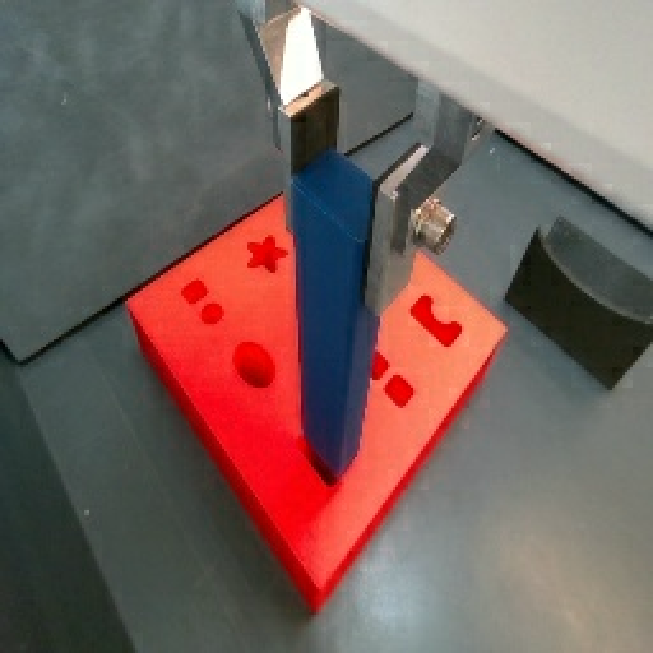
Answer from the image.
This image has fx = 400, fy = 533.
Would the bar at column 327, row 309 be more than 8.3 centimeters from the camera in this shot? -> Yes.
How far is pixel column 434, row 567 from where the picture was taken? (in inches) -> 11 inches.
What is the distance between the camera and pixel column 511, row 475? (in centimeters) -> 33 centimeters.
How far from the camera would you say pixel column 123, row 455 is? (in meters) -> 0.31 meters.
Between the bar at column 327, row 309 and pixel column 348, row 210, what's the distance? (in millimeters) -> 36 millimeters.
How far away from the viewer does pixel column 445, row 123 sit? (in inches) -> 4 inches.
